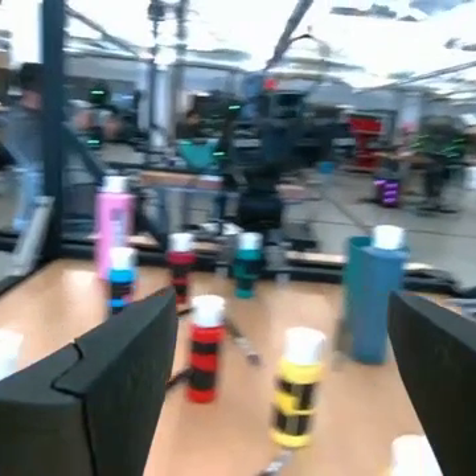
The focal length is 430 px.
- From the camera's view, which side of the blue bottle at (377, 253), left or right, is nearer to the gripper?
= left
- Between the white cap at (304, 339) and the blue bottle at (377, 253), which has the smaller pixel column number, counting from the image's left edge: the white cap at (304, 339) or the blue bottle at (377, 253)?
= the white cap
